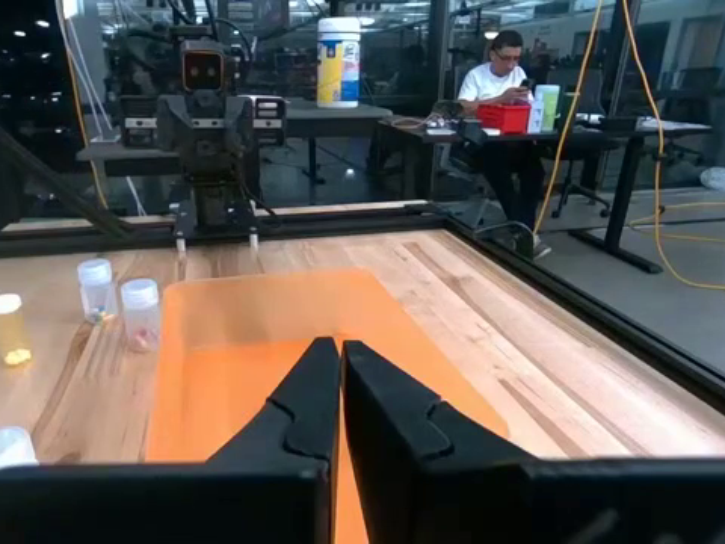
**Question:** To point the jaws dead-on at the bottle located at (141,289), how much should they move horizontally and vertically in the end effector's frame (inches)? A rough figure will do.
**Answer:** 6 to the left, 5 down

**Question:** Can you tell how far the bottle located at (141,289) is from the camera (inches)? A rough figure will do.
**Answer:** 18

